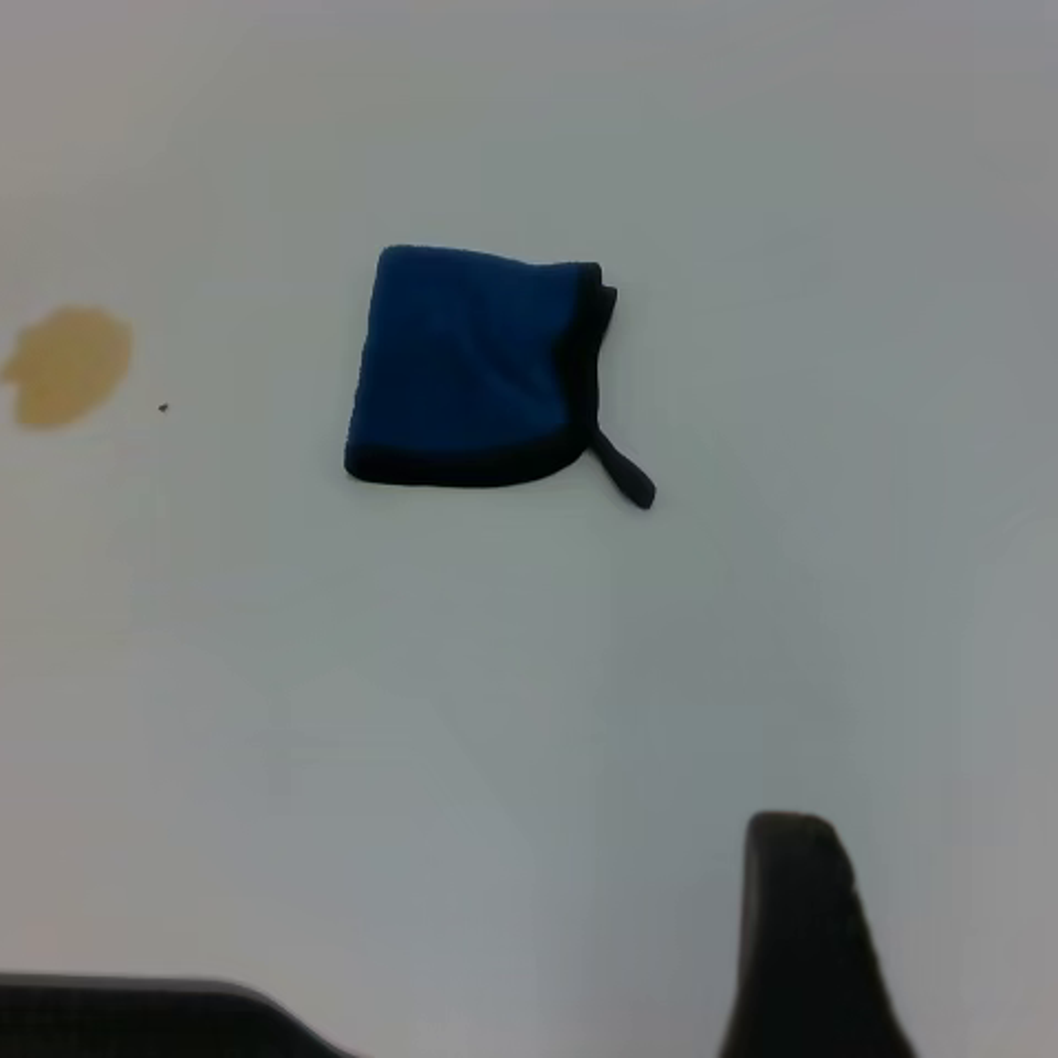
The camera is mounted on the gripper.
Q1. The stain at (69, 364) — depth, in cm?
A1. 60.1

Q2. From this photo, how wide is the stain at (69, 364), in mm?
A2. 58

